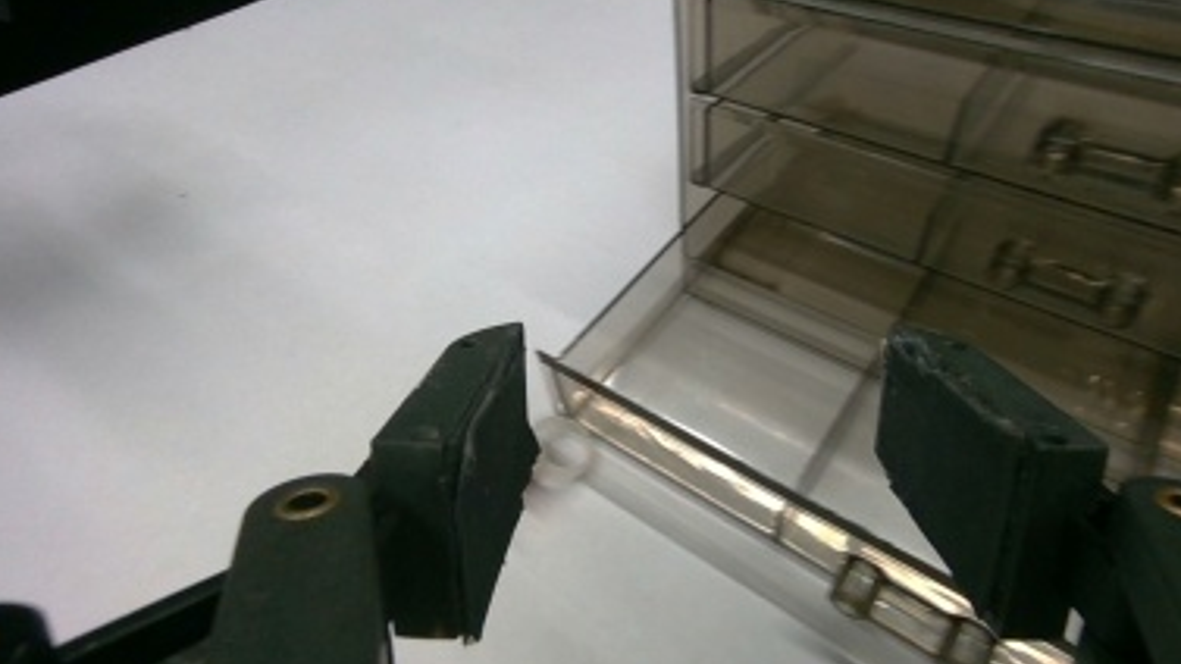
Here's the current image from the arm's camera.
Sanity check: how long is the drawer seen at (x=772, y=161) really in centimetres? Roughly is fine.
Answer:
around 8 cm
